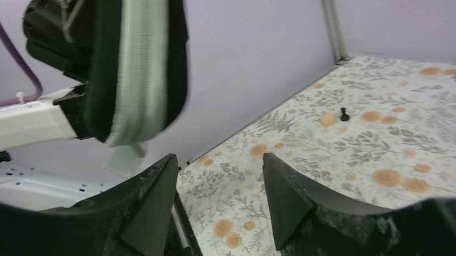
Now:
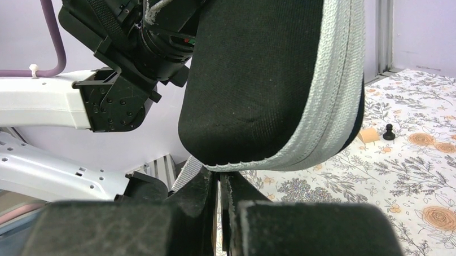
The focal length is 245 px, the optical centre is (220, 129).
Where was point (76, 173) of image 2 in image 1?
[79, 189]
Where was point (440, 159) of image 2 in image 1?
[384, 130]
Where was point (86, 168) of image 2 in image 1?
[88, 184]
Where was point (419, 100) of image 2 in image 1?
[367, 83]
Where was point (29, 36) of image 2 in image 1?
[14, 79]
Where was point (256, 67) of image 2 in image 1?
moved
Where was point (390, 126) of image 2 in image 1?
[343, 108]
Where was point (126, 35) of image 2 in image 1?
moved
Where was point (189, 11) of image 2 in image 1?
moved
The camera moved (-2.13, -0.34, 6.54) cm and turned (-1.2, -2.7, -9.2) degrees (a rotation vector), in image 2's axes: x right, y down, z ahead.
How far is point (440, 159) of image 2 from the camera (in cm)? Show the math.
Same point in image 1: (384, 130)
Lens distortion: small
Corrected for the turn = (384, 130) rotated by (1.2, 2.7, 9.2) degrees = (399, 153)
Parallax in x = 399 - 440 = -41 px
Pixels from centre = 399 - 220 = 179 px
Depth = (focal length * move right - pixels from centre * move ahead) / parallax = (245 * (-2.13) - 179 * 6.54) / (-41) = (-521.85 - 1170.66) / (-41) = -1692.51 / (-41) = 41.3 cm
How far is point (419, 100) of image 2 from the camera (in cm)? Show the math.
Same point in image 1: (367, 83)
Lens distortion: small
Corrected for the turn = (367, 83) rotated by (1.2, 2.7, 9.2) degrees = (390, 102)
Parallax in x = 390 - 419 = -29 px
Pixels from centre = 390 - 220 = 170 px
Depth = (focal length * move right - pixels from centre * move ahead) / parallax = (245 * (-2.13) - 170 * 6.54) / (-29) = (-521.85 - 1111.8) / (-29) = -1633.65 / (-29) = 56.3 cm
